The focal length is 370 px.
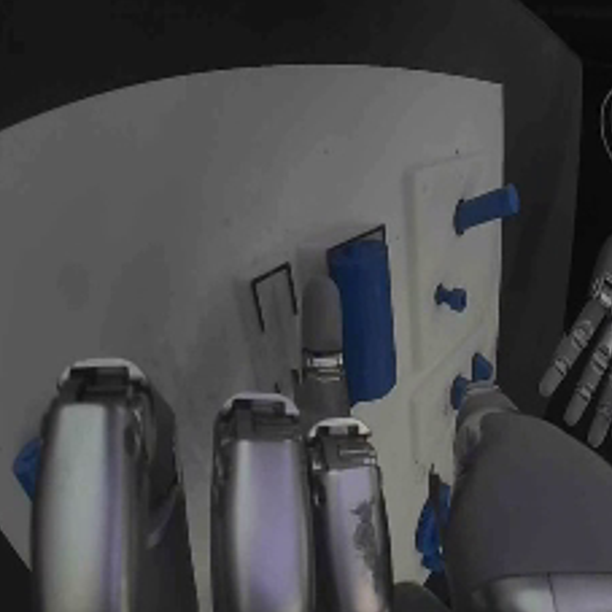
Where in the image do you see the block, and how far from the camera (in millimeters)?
[359,308], 168 millimeters

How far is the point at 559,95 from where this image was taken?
0.421 metres

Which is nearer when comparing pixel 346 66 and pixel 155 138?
pixel 155 138

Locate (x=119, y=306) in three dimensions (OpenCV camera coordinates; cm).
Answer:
(-6.9, -0.2, 12.9)

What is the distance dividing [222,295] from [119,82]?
0.258 ft

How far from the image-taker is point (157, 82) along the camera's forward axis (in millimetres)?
128

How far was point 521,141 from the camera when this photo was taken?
33.9 cm

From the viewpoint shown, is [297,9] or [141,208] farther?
[297,9]

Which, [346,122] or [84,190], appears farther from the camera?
[346,122]

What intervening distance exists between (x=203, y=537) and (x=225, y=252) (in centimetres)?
10.6

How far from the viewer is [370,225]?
0.207 metres

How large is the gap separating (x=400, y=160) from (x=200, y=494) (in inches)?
7.32

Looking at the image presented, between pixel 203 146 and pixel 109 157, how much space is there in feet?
0.123

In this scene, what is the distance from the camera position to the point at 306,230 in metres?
0.179

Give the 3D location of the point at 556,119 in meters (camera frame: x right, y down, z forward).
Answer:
(0.342, -0.231, 0.421)

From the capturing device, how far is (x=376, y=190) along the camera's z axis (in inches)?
8.12

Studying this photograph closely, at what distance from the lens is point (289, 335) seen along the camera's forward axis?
170mm

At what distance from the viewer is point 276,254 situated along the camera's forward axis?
171 mm
